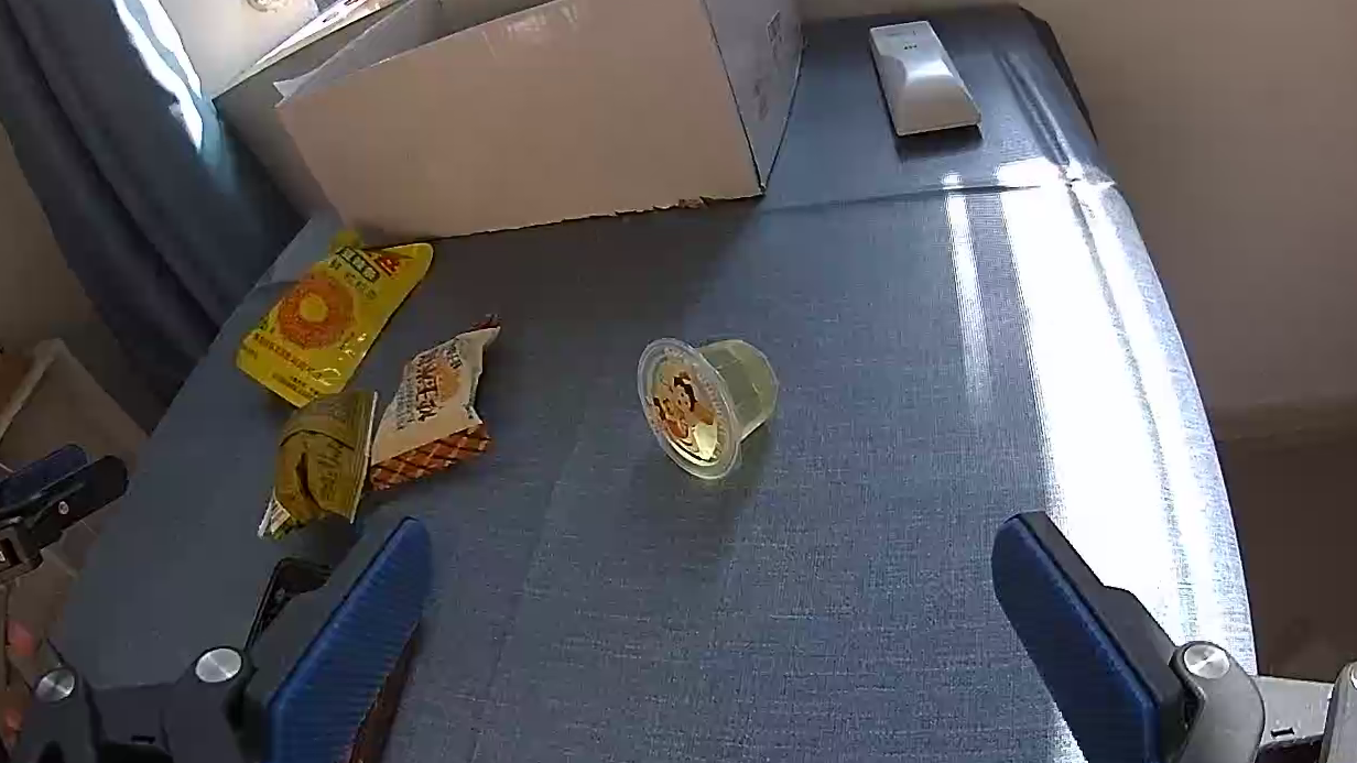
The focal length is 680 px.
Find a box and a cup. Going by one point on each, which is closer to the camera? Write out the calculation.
Box: pixel (637, 93), depth ~ 29.8 cm
Cup: pixel (709, 396), depth ~ 20.2 cm
Compare the depths: 20.2 < 29.8
Answer: cup
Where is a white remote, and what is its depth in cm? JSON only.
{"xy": [924, 88], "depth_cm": 32.0}
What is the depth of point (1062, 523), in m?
0.172
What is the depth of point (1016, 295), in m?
0.239
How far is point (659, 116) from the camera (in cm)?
30.6
